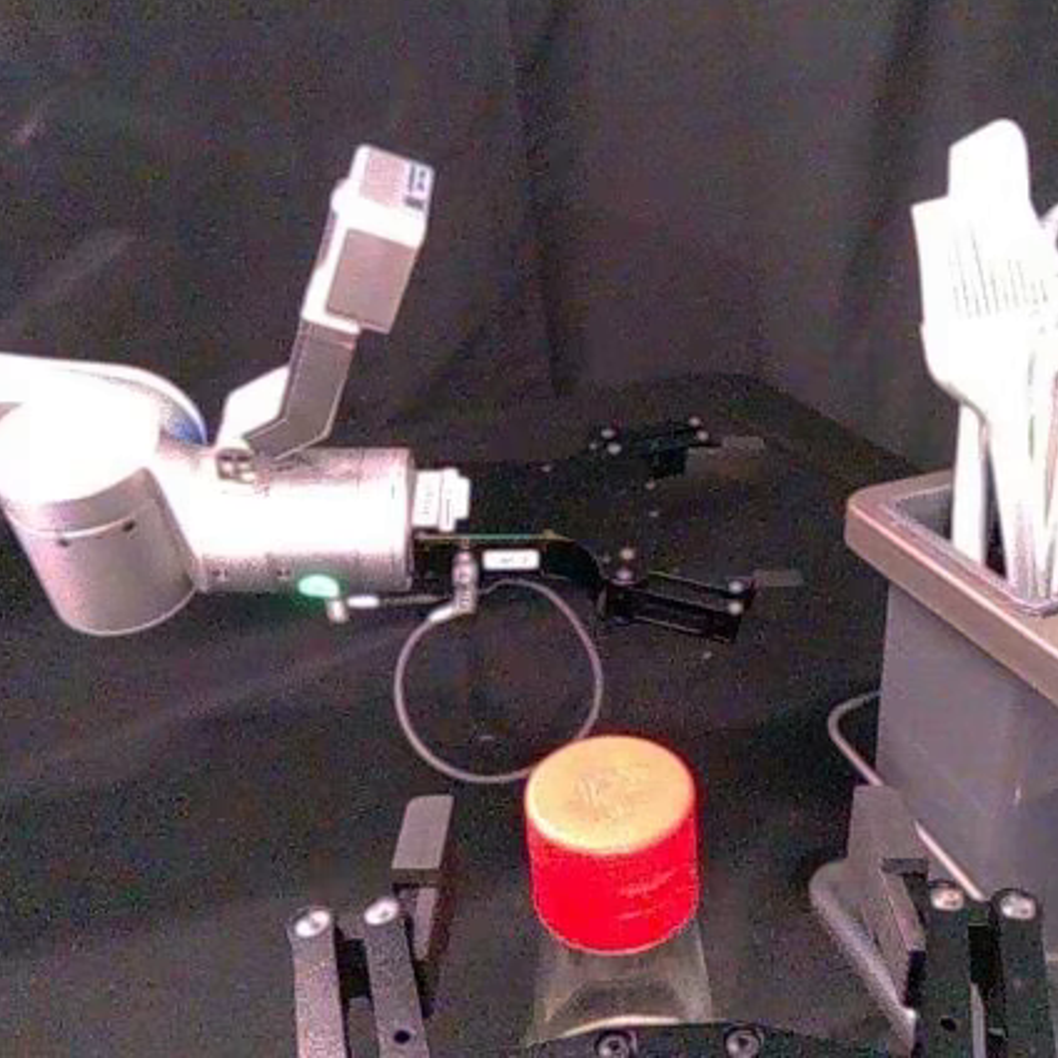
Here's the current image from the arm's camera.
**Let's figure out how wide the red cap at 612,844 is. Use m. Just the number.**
0.029

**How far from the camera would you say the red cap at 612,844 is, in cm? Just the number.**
15.4

